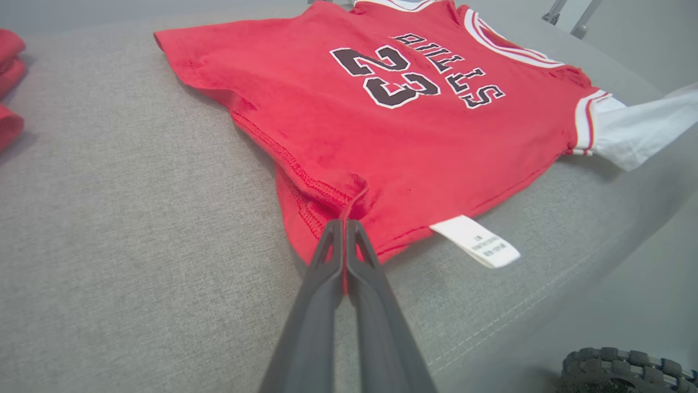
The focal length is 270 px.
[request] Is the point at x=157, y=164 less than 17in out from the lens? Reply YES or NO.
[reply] YES
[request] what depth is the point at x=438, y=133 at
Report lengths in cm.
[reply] 22.5cm.
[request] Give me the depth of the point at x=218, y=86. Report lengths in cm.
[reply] The depth is 21.2cm.
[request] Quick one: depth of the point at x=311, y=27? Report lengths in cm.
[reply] I'd say 28.6cm.
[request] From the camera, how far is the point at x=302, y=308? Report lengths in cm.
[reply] It's 6.8cm away.
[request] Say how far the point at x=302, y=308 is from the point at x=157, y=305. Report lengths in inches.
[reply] That's roughly 4.5in.
